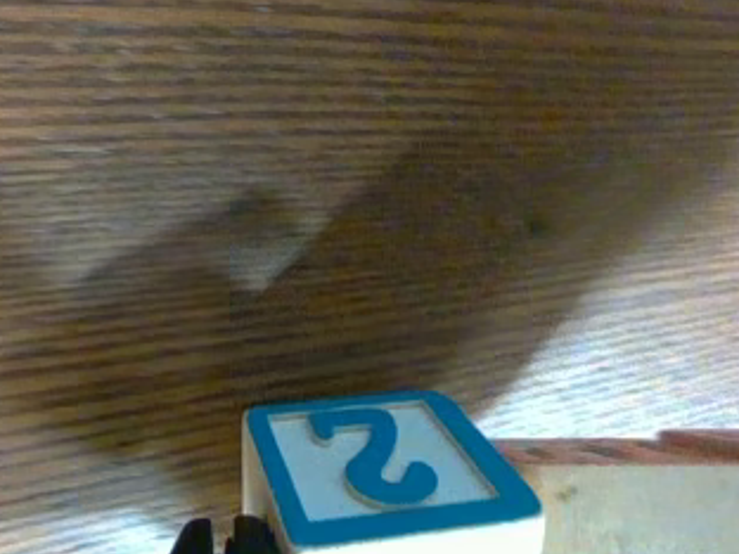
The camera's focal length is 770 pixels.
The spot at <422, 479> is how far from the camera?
Approx. 93 millimeters.
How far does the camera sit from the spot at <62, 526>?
Approx. 94 millimeters.
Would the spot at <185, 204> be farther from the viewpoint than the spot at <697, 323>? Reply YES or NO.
NO.
